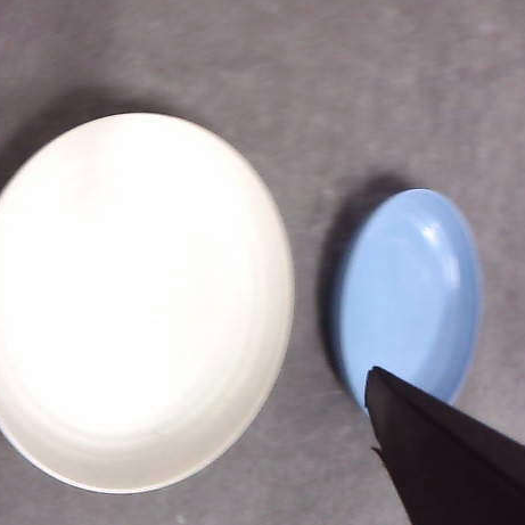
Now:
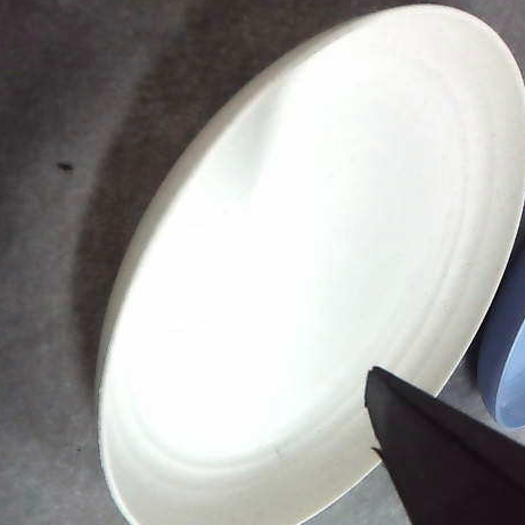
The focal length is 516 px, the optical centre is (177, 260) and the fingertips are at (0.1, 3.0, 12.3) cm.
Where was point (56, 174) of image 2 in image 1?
out of view
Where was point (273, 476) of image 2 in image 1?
[155, 450]
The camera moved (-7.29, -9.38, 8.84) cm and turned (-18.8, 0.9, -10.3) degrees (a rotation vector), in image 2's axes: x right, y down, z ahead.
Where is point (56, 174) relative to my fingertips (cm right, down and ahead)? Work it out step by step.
Same point in image 1: out of view, so can't triangulate
Depth ~ 13.2 cm
Right of the camera = (x - centre x) * depth / focal length = (56 - 177) * 13.2 / 516 = -3.1 cm
Down from the camera = (y - centre y) * depth / focal length = (174 - 260) * 13.2 / 516 = -2.2 cm
Offset = (right, down, depth) - fingertips = (-3.1, -2.2, 13.2) - (0.1, 3.0, 12.3) = (-3.2, -5.2, 0.9) cm
Between the fingers? no
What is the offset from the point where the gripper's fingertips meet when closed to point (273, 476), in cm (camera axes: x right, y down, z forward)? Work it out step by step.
Same point in image 1: (155, 450)
Lens distortion: small
Corrected for the turn = (155, 450) rotated by (18.8, -0.9, 10.3) degrees = (131, 267)
Shift in y = 267 - 476 = -209 px
Pixels from centre = 267 - 260 = 7 px
Depth = (focal length * move down - pixels from centre * move ahead) / shift = (516 * (-9.38) - 7 * 8.84) / (-209) = (-4840.08 - 61.88) / (-209) = -4901.96 / (-209) = 23.5 cm
Right of the camera = (x - centre x) * depth / focal length = (273 - 177) * 23.5 / 516 = 4.4 cm
Down from the camera = (y - centre y) * depth / focal length = (476 - 260) * 23.5 / 516 = 9.8 cm
Offset = (right, down, depth) - fingertips = (4.4, 9.8, 23.5) - (0.1, 3.0, 12.3) = (4.3, 6.8, 11.2) cm
Between the fingers? no
